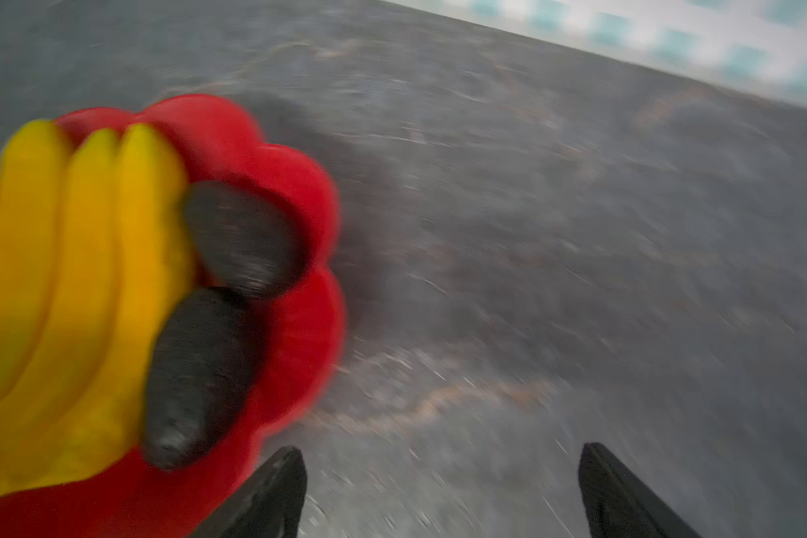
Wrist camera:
Q1. Hey, if someone wanted to slide the yellow-green oblong fruit seen at 63,364 so it lines up with the gripper, would they push it right or left in the photo?
A1. right

Q2. Which lateral direction decreases the gripper's distance from the red scalloped fruit bowl seen at 122,515?
A2. left

Q3. So if the arm pushes the gripper 15 mm forward, do the fingertips end up past the red scalloped fruit bowl seen at 122,515 or not?
A3. no

Q4. Should the gripper be moved down or up in the picture so that it moves toward the red scalloped fruit bowl seen at 122,515?
A4. down

